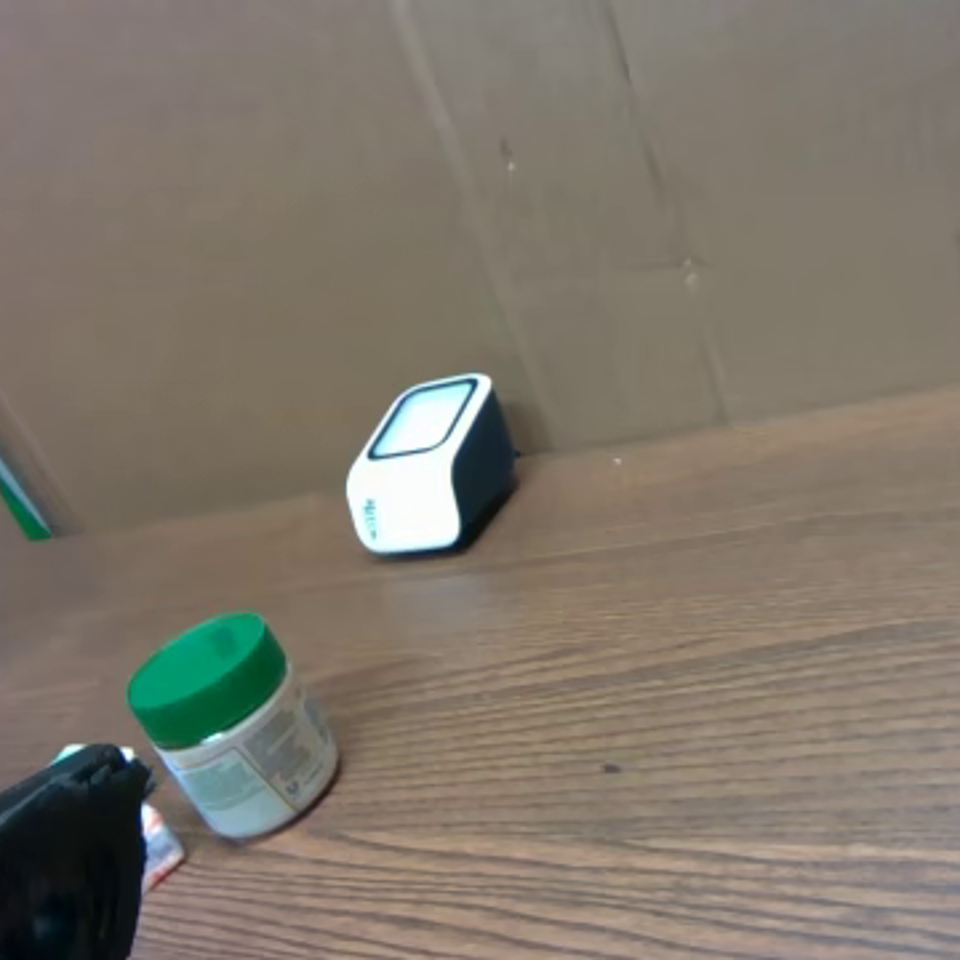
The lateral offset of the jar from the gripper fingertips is 16.1 cm to the left.
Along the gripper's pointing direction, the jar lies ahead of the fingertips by 22.1 cm.
